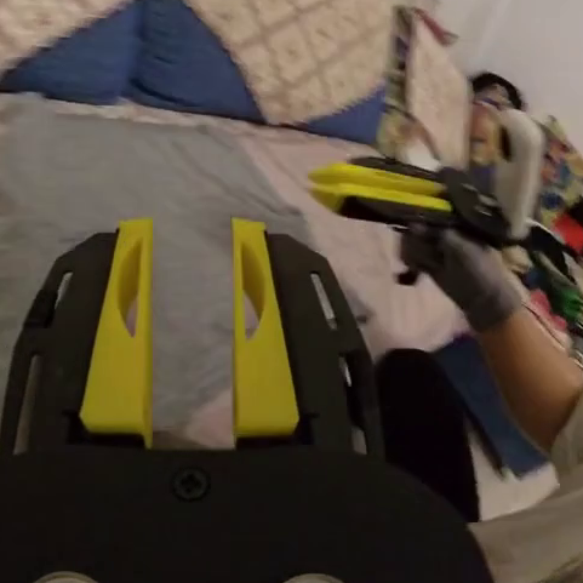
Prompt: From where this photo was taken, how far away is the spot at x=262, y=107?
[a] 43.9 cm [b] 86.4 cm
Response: b

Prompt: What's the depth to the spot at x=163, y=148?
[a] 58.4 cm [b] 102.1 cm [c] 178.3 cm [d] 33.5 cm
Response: a

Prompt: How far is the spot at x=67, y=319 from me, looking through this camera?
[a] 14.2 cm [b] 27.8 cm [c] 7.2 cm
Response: c

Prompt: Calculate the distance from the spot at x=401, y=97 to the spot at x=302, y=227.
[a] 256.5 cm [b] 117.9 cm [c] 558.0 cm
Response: b

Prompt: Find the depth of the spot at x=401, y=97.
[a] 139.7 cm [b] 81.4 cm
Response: a

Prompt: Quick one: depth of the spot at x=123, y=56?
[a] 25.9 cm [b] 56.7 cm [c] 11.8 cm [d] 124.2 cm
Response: b

